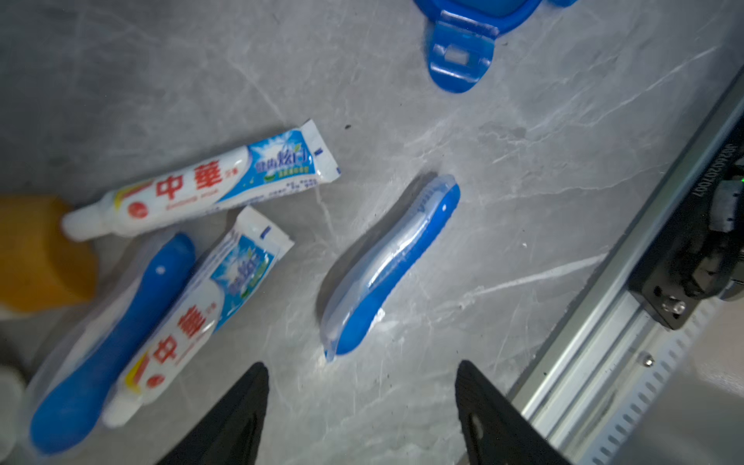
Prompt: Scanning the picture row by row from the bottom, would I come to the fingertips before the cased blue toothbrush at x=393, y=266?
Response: yes

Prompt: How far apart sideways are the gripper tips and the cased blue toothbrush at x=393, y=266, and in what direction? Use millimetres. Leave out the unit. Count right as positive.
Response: 15

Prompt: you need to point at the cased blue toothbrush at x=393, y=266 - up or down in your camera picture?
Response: up

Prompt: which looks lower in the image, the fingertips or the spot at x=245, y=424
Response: the spot at x=245, y=424

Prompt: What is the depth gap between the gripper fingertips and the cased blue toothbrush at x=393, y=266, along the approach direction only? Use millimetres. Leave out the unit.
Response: 49

